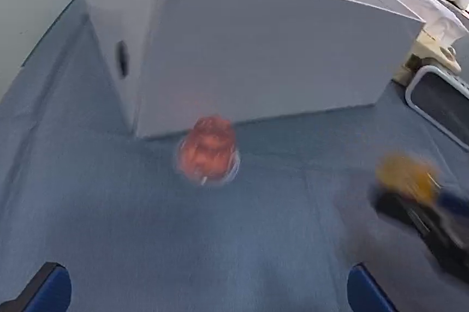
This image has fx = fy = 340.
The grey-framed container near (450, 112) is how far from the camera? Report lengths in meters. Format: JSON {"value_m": 0.355}
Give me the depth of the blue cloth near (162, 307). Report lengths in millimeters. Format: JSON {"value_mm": 165}
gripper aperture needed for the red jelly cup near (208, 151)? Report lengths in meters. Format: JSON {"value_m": 0.042}
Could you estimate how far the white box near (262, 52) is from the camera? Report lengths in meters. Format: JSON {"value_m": 0.216}
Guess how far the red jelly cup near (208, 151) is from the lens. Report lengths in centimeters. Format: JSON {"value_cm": 21.4}
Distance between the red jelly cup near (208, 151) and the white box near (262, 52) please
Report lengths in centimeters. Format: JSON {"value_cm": 7.7}
